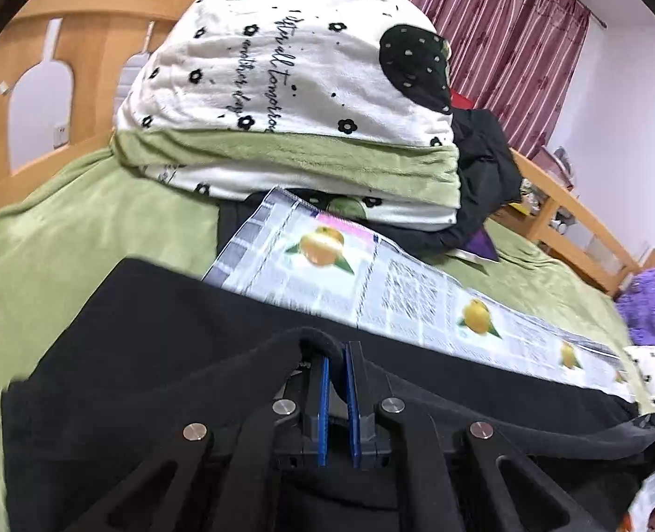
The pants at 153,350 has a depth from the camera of 190 mm.
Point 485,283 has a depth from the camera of 489 mm.
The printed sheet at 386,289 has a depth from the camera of 350 mm.
